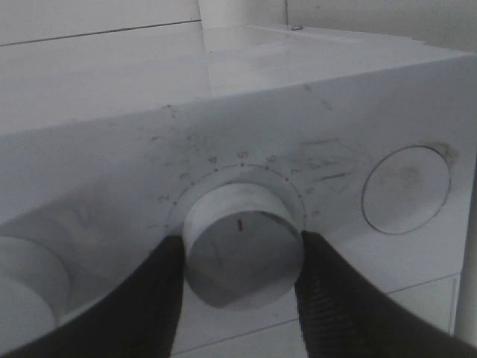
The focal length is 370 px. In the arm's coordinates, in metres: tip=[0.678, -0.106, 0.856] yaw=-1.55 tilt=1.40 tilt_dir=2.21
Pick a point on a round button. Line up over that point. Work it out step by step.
Round button: at (406, 189)
Spot straight below the gripper: (239, 262)
Gap right in the image ≈ -0.014 m (measured parallel to the ground, though from here the point appears right of the landing spot)
Gap up in the image ≈ 0.002 m
Image right, in the arm's axes = (cos(yaw), sin(yaw)) = (cos(-1.55), sin(-1.55)) = (0.021, -1.000)
Image up, in the arm's axes = (-sin(yaw), cos(yaw)) = (1.000, 0.021)
Move = gap right · image right + gap up · image up = -0.014 · (0.021, -1.000) + 0.002 · (1.000, 0.021) = (0.002, 0.014) m
New position = tip + move = (0.678, -0.106) + (0.002, 0.014) = (0.680, -0.092) m
Distance to move = √(0.002² + 0.014²) = 0.014 m
Lined up to begin with (within 0.02 m)? 0.014 < 0.02, so yes
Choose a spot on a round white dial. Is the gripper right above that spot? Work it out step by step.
Round white dial: at (246, 269)
Spot straight below the gripper: (239, 262)
Gap right in the image ≈ 0.006 m
Gap up in the image ≈ 0.010 m
Image right, in the arm's axes = (cos(yaw), sin(yaw)) = (cos(-1.55), sin(-1.55)) = (0.021, -1.000)
Image up, in the arm's axes = (-sin(yaw), cos(yaw)) = (1.000, 0.021)
Move = gap right · image right + gap up · image up = 0.006 · (0.021, -1.000) + 0.010 · (1.000, 0.021) = (0.010, -0.006) m
New position = tip + move = (0.678, -0.106) + (0.010, -0.006) = (0.688, -0.112) m
Distance to move = √(0.010² + (-0.006)²) = 0.012 m
Lined up (within 0.02 m)? 0.012 < 0.02, so yes
